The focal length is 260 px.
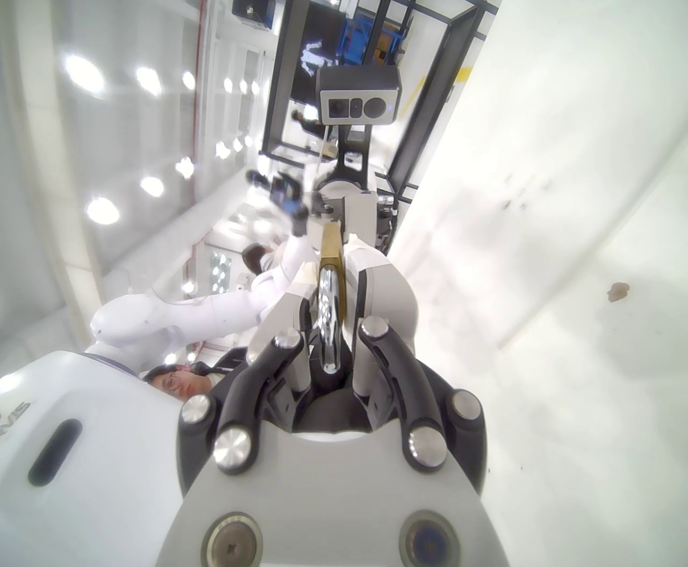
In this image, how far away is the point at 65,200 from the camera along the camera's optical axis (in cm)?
310.1

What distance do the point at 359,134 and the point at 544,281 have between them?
220 millimetres

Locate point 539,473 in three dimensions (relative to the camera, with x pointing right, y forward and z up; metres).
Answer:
(0.144, 0.176, -0.147)

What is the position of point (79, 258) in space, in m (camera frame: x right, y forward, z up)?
(-3.725, 3.451, 0.201)

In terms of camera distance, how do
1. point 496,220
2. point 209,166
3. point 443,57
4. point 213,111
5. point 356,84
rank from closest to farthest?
1. point 356,84
2. point 496,220
3. point 443,57
4. point 213,111
5. point 209,166

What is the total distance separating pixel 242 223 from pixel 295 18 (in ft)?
17.174

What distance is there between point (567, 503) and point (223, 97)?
6484mm

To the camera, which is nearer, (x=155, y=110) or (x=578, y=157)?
(x=578, y=157)

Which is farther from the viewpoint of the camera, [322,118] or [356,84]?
[322,118]

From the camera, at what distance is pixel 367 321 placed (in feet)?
0.297

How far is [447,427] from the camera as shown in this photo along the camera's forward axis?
0.223ft

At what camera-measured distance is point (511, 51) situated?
1.065 ft

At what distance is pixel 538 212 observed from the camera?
0.774 feet

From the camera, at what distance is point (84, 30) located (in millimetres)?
2671

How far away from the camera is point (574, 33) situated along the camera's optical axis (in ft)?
0.741

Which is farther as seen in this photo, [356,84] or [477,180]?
[477,180]

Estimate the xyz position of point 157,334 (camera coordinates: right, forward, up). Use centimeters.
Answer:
(-32.7, 44.7, -10.9)

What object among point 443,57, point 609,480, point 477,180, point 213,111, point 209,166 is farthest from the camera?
point 209,166

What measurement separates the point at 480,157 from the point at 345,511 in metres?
0.406

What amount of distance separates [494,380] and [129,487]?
0.389 metres

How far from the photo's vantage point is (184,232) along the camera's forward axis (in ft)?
16.180

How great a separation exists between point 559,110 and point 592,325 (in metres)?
0.205

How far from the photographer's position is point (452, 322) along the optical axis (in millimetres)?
324
